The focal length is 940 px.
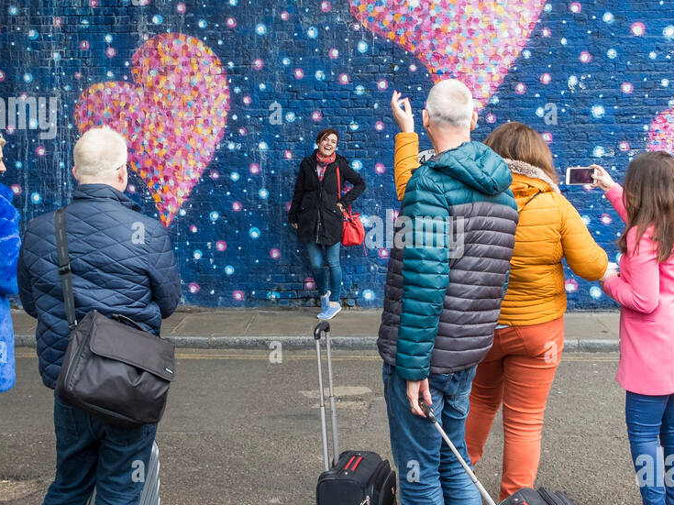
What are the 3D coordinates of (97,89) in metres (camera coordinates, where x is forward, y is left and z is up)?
(10.86, 2.66, 1.82)

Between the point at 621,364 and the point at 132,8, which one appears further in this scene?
the point at 132,8

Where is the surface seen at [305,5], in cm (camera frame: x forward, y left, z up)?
(1054, 33, 274)

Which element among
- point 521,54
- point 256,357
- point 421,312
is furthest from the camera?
point 521,54

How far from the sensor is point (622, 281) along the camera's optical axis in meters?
4.23

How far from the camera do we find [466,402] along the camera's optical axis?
359 cm

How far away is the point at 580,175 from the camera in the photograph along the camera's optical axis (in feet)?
14.1

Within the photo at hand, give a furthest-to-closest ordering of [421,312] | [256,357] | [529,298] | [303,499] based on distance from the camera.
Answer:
[256,357] > [303,499] > [529,298] > [421,312]

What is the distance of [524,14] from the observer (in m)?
10.3

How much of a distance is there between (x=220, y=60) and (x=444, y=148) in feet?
25.0

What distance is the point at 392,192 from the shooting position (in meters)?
10.7

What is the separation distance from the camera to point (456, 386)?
11.4 feet

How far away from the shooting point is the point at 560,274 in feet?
13.7

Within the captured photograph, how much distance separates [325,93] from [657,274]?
22.5 feet

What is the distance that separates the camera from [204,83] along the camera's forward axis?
10.7 metres

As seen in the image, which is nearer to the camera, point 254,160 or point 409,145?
point 409,145

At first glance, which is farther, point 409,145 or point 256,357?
point 256,357

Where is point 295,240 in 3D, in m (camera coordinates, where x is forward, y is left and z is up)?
(10.70, 0.46, 0.13)

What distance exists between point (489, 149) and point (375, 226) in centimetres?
728

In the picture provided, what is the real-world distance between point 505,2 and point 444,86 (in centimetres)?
735

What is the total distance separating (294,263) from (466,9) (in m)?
3.40

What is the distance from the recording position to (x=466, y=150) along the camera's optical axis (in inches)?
131

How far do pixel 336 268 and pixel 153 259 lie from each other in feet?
22.3
